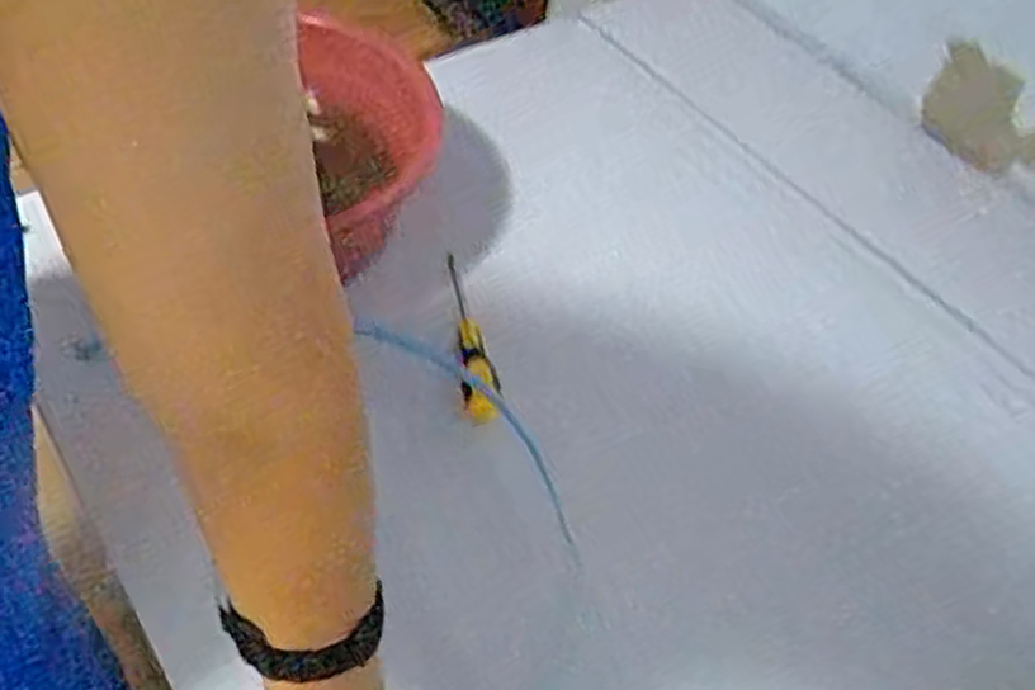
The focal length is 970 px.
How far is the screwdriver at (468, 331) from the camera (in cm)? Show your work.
Edges: (454, 255), (471, 421)
Real span across the line of sight ~ 15.4 cm
Span in the image = sqrt((471 - 454)**2 + (421 - 255)**2) = 167 px
Distance from the camera = focal length * real span / span in the image = 970 * 15.4 / 167 = 89.4 cm
